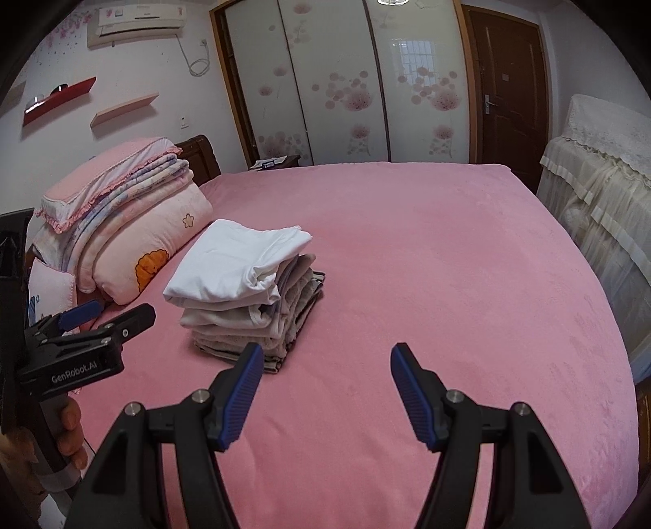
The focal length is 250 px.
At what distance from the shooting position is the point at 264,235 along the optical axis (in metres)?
0.49

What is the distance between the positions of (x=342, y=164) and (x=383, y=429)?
144.4 centimetres

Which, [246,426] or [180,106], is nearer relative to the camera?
[246,426]

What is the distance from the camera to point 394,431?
32.0 centimetres

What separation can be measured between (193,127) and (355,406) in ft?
7.08

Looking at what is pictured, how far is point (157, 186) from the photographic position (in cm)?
74.7

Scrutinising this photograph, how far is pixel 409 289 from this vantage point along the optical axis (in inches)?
21.51

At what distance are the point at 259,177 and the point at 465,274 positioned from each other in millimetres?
1403

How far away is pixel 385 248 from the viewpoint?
68.0 centimetres

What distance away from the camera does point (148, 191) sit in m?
0.71

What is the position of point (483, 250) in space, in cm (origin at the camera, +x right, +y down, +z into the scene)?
(43.5, -8.8, 59.1)

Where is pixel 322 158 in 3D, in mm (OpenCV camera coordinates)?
(-46, -1130, 2101)

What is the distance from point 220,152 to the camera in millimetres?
1887

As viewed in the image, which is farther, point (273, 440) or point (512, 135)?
point (512, 135)

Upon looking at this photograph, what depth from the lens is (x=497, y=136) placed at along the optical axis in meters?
1.82

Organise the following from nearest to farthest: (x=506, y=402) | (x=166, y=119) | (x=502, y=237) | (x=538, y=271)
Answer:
(x=506, y=402) → (x=538, y=271) → (x=502, y=237) → (x=166, y=119)

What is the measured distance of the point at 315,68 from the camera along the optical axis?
149.5 cm

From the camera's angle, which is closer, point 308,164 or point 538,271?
point 538,271

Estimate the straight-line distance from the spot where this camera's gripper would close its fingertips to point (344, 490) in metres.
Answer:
0.29

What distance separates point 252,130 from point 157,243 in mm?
1887

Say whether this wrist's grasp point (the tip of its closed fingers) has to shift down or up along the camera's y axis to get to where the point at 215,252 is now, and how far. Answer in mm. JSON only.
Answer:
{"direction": "up", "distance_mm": 94}

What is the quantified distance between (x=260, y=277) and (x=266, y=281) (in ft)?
0.04

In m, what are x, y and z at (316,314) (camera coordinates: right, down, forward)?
(-0.023, 0.073, 0.547)

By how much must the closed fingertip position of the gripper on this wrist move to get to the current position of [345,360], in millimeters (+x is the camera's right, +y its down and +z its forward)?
(33, 109, 315)

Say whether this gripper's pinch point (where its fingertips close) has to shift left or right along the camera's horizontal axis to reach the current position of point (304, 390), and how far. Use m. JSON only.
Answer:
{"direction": "left", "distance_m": 0.041}

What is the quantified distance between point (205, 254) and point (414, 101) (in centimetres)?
194.3

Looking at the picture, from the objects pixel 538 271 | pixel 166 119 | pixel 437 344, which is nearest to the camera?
pixel 437 344
